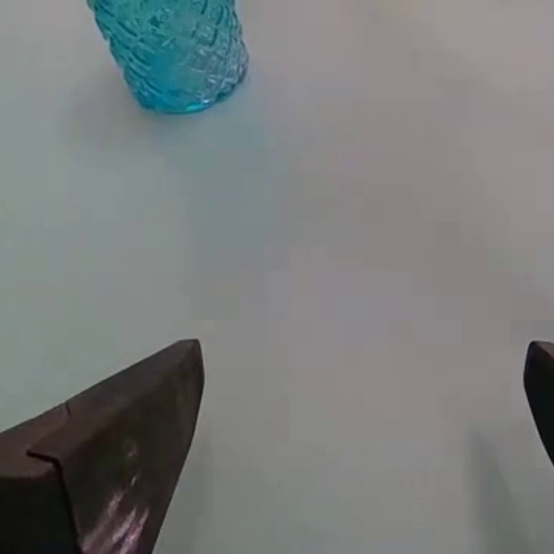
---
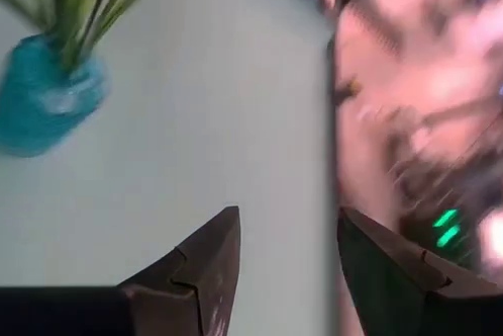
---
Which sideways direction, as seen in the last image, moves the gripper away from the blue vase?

right

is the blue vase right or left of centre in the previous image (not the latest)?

left

